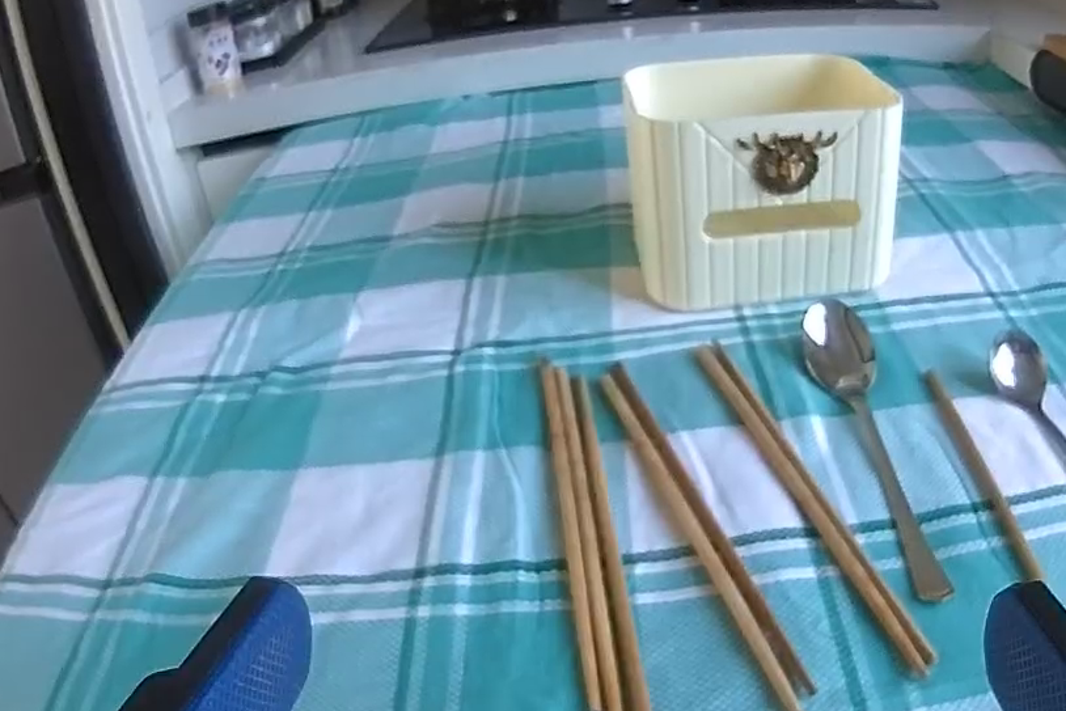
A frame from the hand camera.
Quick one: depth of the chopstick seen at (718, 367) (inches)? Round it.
18 inches.
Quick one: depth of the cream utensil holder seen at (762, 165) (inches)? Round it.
18 inches.
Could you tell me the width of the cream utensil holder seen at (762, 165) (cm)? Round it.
16 centimeters.
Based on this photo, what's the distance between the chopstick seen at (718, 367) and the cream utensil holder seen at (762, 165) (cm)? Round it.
12 centimeters.
